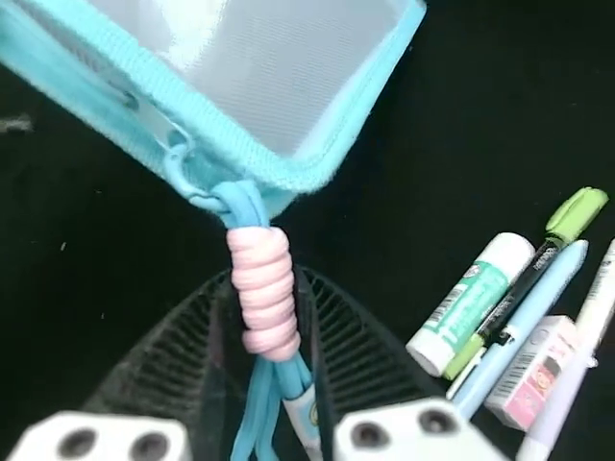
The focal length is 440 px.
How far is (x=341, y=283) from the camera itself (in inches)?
8.56

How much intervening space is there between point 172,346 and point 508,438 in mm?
184

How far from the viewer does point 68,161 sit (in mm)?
213

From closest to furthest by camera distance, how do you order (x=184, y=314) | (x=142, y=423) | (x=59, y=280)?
(x=142, y=423) → (x=184, y=314) → (x=59, y=280)

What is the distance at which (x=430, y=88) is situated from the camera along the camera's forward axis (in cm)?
25.5

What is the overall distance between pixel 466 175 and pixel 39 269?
22.1 cm

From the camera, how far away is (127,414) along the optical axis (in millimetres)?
81

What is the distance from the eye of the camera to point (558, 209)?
0.244 m

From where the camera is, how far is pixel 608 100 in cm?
27.0

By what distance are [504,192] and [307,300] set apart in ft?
0.565

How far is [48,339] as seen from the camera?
0.192 meters

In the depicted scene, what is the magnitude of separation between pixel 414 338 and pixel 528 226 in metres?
0.094

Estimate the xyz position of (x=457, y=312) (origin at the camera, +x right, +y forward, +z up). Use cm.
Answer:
(7.5, 21.0, -4.2)

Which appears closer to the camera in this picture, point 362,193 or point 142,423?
point 142,423

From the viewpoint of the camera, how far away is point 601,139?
262mm

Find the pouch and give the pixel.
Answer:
(260, 68)

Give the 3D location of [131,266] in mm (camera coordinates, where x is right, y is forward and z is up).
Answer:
(-80, 205, -19)

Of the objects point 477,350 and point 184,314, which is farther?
point 477,350
